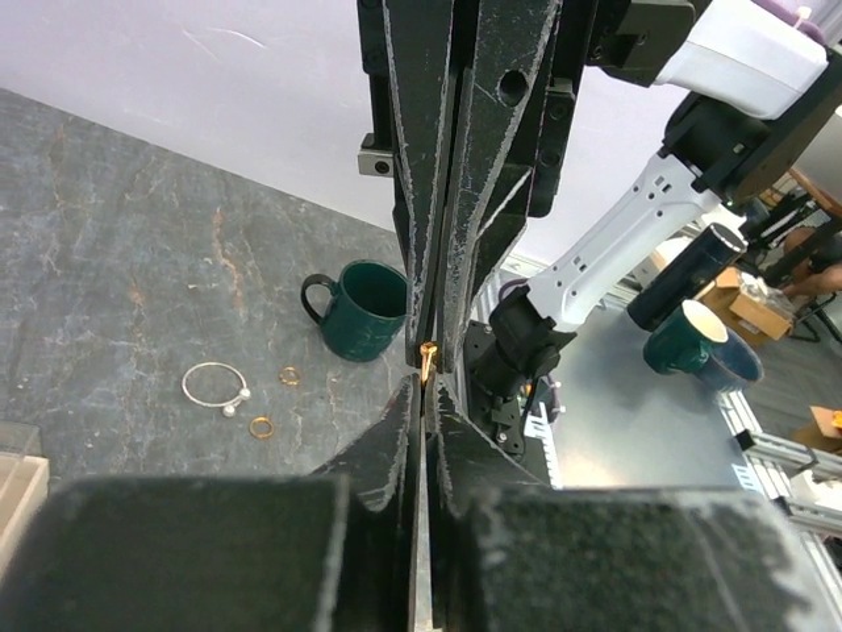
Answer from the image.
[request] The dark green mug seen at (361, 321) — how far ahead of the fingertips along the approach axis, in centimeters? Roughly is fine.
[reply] roughly 26 cm
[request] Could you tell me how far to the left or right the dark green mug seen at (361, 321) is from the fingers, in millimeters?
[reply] left 69 mm
